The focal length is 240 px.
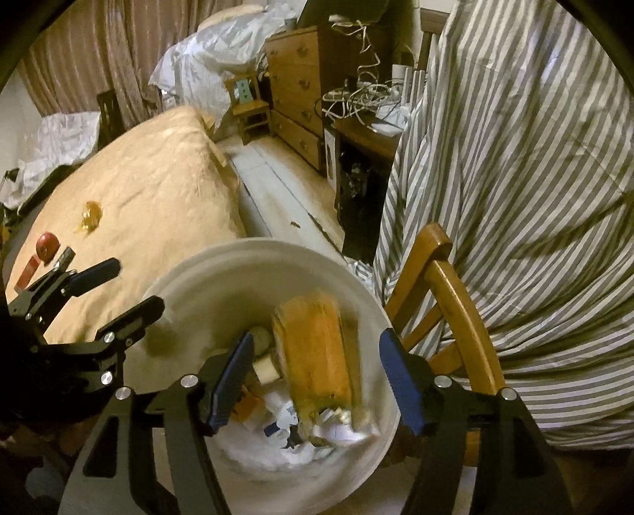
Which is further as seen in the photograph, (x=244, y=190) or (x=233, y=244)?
(x=244, y=190)

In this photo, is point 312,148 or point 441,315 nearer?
point 441,315

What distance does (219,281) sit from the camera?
0.800ft

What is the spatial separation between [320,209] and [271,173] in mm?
476

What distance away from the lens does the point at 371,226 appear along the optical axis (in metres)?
0.71

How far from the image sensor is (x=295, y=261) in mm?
230

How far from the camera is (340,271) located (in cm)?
21.2

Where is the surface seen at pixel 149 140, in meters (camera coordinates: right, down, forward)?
(-0.630, -0.482, 0.653)

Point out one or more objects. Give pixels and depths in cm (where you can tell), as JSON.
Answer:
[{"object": "wooden chair", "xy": [456, 301], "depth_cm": 20.2}, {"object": "blurred orange wrapper", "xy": [317, 353]}]

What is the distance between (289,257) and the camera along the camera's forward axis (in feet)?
0.75

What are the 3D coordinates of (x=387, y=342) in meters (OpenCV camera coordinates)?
(0.031, 0.033, 0.103)

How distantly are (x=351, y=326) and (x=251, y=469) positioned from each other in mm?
218

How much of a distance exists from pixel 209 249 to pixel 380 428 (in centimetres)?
21.3

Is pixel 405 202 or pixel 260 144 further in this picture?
pixel 260 144

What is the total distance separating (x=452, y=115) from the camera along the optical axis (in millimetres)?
339

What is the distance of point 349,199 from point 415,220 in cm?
29.2

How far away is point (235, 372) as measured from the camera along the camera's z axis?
0.279 ft

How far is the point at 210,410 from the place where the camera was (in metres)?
0.06
